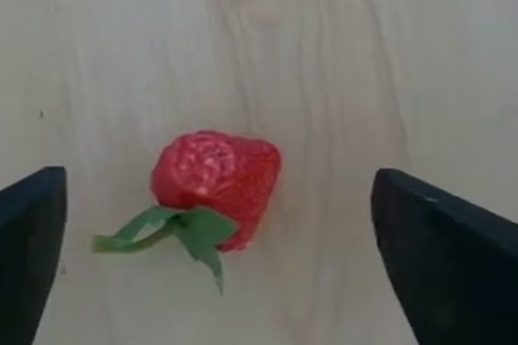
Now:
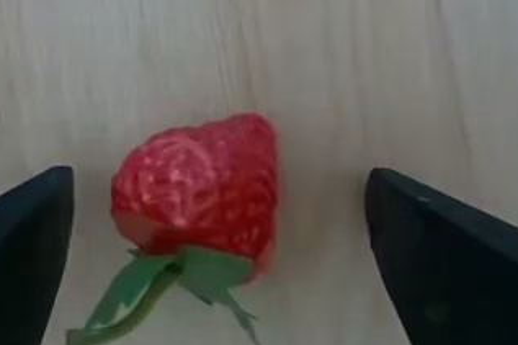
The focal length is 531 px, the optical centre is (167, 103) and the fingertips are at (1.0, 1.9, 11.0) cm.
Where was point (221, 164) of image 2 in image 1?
[241, 163]
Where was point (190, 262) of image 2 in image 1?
[197, 220]
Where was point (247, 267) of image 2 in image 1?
[235, 227]
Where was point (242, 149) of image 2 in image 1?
[256, 156]
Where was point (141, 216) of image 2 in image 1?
[175, 181]
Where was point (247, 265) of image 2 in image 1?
[235, 226]
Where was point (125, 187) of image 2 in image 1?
[170, 160]
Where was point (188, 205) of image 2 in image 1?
[211, 182]
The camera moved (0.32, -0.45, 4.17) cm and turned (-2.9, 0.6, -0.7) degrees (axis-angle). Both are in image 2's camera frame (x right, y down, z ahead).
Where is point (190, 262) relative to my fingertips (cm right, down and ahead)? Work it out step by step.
Match in image 1: (197, 220)
Lens distortion: small
Without the rotation = (197, 220) rotated by (2.9, -0.6, 0.7) degrees = (190, 192)
Disparity in y = 192 - 262 = -70 px
Pixels from centre = 192 - 103 = 89 px
Depth = (focal length * move down - pixels from centre * move ahead) / disparity = (531 * (-0.45) - 89 * 4.17) / (-70) = (-238.95 - 371.13) / (-70) = -610.08 / (-70) = 8.7 cm
Right of the camera = (x - centre x) * depth / focal length = (190 - 167) * 8.7 / 531 = 0.4 cm
Down from the camera = (y - centre y) * depth / focal length = (262 - 103) * 8.7 / 531 = 2.6 cm
From the fingertips = (right, down, depth) - fingertips = (0.4, 2.6, 8.7) - (1.0, 1.9, 11.0) = (-0.6, 0.7, -2.3) cm
Would closing now pinch that exact spot? yes
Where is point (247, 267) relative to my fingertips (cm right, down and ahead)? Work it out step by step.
Match in image 1: (235, 227)
Lens distortion: small
Without the rotation = (235, 227) rotated by (2.9, -0.6, 0.7) degrees = (227, 200)
Disparity in y = 200 - 267 = -67 px
Pixels from centre = 200 - 103 = 97 px
Depth = (focal length * move down - pixels from centre * move ahead) / disparity = (531 * (-0.45) - 97 * 4.17) / (-67) = (-238.95 - 404.49) / (-67) = -643.44 / (-67) = 9.6 cm
Right of the camera = (x - centre x) * depth / focal length = (247 - 167) * 9.6 / 531 = 1.4 cm
Down from the camera = (y - centre y) * depth / focal length = (267 - 103) * 9.6 / 531 = 3.0 cm
From the fingertips = (right, down, depth) - fingertips = (1.4, 3.0, 9.6) - (1.0, 1.9, 11.0) = (0.4, 1.1, -1.4) cm
Would closing now pinch that exact spot? yes
